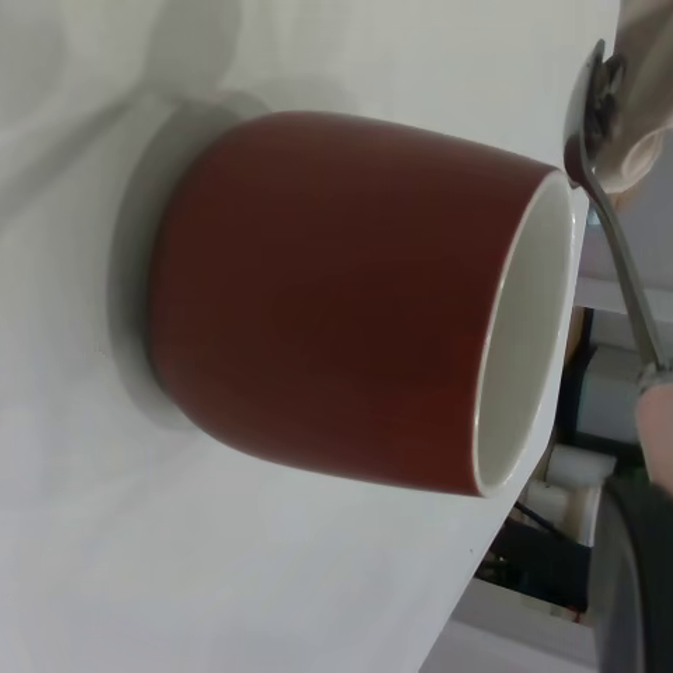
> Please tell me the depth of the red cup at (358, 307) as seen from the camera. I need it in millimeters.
185
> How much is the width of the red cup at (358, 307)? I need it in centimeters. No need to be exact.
12
